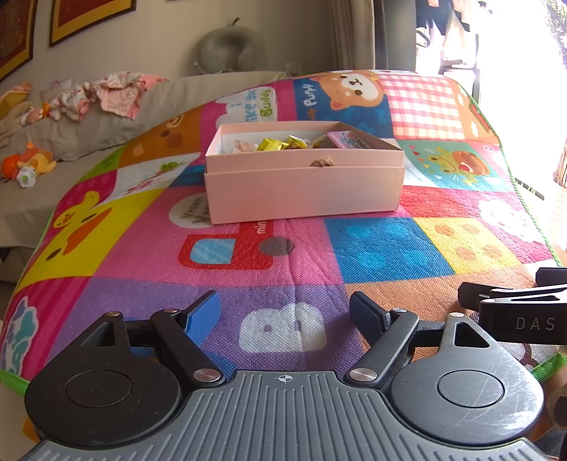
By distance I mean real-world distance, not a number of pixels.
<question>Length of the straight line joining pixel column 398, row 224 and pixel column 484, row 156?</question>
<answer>roughly 41 cm</answer>
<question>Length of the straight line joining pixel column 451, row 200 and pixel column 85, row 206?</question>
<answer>roughly 66 cm</answer>
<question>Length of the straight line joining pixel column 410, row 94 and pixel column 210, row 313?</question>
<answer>roughly 59 cm</answer>
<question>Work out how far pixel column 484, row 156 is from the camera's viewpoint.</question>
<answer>I'd estimate 44 cm.</answer>
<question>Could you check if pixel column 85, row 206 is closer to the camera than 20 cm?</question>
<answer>no</answer>
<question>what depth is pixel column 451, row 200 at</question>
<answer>That's 31 cm.</answer>
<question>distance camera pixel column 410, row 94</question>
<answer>Looks like 48 cm.</answer>
